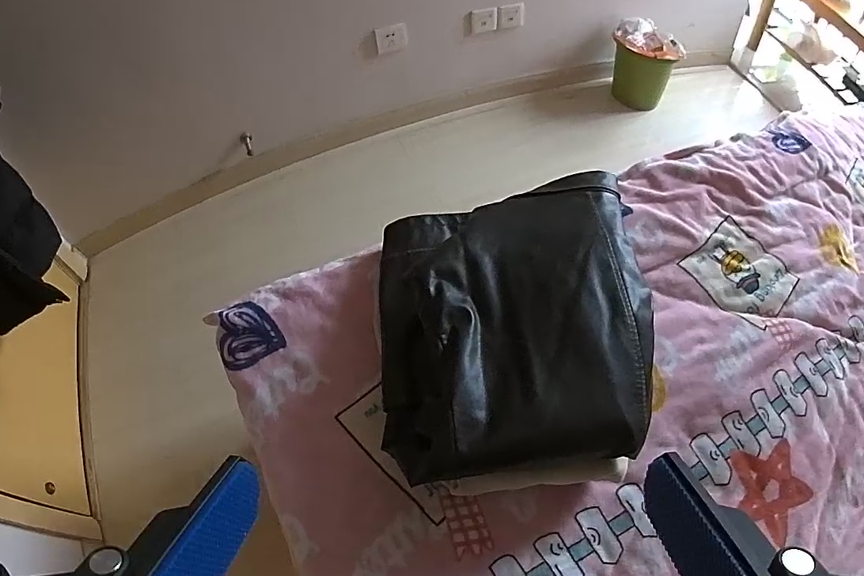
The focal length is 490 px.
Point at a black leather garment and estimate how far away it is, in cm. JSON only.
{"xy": [510, 326], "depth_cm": 51.2}
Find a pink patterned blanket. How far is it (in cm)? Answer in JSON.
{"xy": [839, 401], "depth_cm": 56.0}
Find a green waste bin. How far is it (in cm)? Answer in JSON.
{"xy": [641, 69], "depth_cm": 134.6}
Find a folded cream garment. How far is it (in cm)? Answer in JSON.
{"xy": [546, 476], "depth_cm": 48.4}
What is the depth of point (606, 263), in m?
0.53
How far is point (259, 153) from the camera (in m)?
1.34
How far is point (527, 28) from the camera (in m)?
1.31
